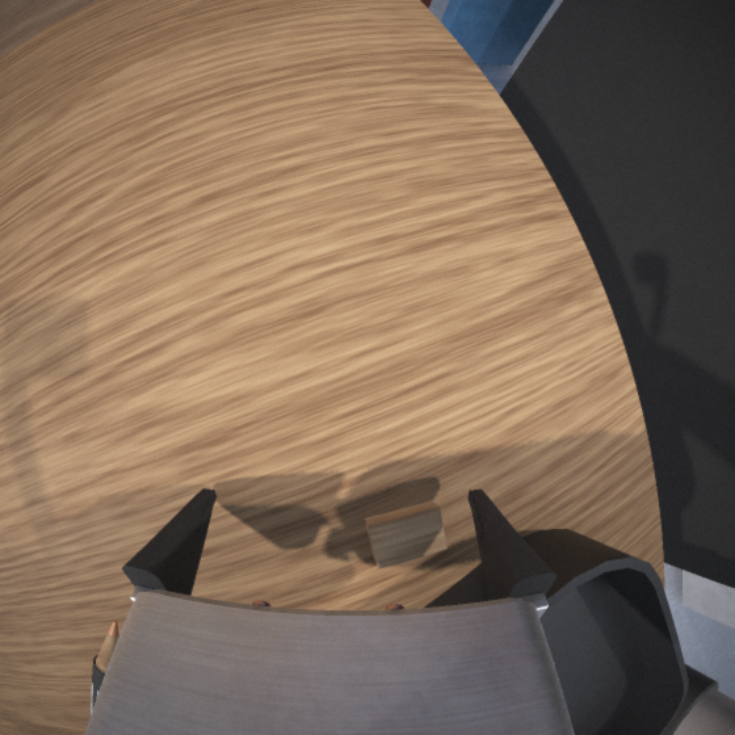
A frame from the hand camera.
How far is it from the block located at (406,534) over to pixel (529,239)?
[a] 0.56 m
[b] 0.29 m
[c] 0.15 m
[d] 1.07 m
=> [c]
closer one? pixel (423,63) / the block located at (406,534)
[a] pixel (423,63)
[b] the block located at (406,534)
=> [b]
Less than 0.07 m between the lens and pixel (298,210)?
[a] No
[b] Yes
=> [a]
